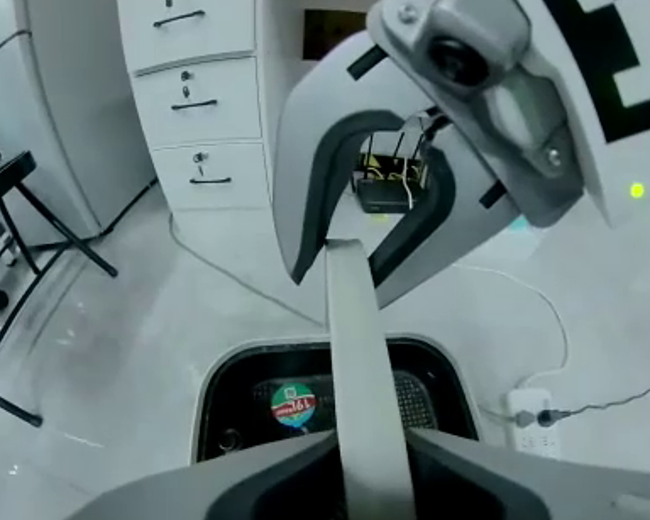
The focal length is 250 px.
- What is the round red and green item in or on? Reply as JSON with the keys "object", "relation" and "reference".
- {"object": "round red and green item", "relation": "in", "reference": "black container"}
- From the camera, how far is the white power strip located at <535, 439> (inches)?
- About 12.2 inches
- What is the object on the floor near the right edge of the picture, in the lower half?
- It is a white power strip with plugs in it.
- Is distance camera to the spot at <253, 193> smaller than 44 inches?
- Yes
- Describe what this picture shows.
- Gripper jaws and a long pale strip are seen over a black container on a pale floor, with white drawers, a black folding-style stand and some cables around them.
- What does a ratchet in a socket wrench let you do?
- Turn a fastener without repositioning the wrench
